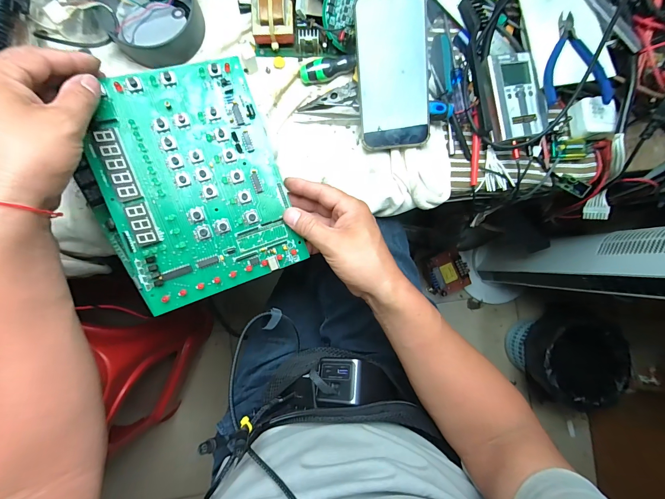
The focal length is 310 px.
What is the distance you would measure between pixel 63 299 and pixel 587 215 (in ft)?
2.05

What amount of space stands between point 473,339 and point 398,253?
2.674 feet

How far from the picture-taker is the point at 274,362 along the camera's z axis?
0.46 meters

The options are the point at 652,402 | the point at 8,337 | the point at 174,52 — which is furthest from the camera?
the point at 652,402

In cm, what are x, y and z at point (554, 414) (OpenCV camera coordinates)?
(80.2, 59.6, 111.7)

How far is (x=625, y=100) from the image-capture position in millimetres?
360

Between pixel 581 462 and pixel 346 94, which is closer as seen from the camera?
pixel 346 94

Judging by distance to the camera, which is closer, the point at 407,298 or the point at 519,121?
the point at 407,298

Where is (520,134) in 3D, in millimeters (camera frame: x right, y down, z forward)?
(223, -137, 367)

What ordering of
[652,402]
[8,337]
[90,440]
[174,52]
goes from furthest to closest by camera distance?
[652,402]
[174,52]
[90,440]
[8,337]

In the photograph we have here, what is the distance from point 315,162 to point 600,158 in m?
0.37

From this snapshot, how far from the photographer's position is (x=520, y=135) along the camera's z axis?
1.205 feet

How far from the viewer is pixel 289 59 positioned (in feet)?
1.28

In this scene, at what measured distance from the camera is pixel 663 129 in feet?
1.32

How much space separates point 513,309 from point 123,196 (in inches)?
45.59

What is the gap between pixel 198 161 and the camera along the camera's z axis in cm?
30.2

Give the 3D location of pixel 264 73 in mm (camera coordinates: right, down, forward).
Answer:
(-84, -219, 385)

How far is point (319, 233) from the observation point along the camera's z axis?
302 millimetres

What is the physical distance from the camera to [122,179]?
0.28 m

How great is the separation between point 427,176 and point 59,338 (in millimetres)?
384

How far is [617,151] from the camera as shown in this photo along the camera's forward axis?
0.37 metres

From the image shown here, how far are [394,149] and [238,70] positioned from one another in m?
0.19

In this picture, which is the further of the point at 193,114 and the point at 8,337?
the point at 193,114
